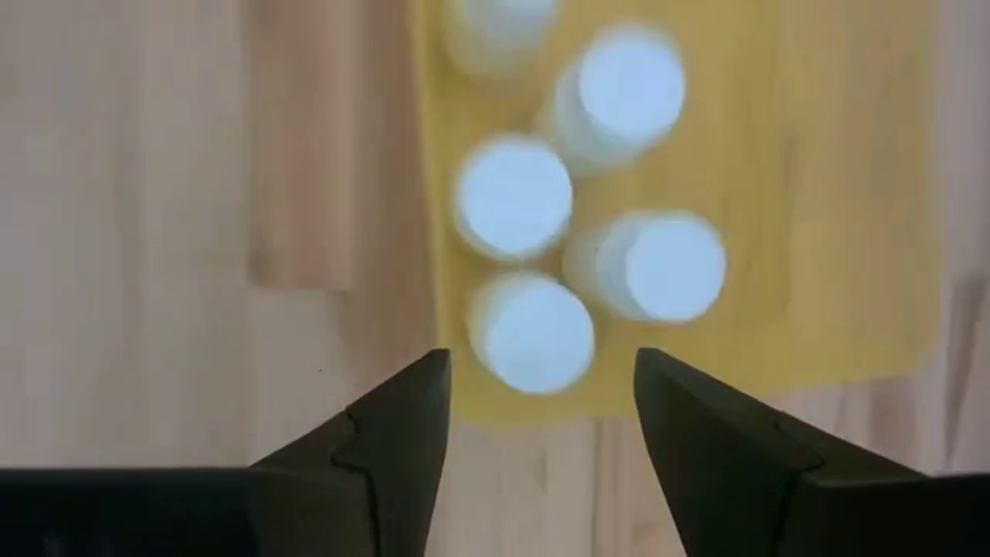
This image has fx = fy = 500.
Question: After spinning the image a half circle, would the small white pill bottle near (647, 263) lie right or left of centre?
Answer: left

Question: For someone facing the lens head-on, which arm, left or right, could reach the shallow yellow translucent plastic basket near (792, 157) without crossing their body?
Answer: left

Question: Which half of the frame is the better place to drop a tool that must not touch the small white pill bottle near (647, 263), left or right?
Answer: left

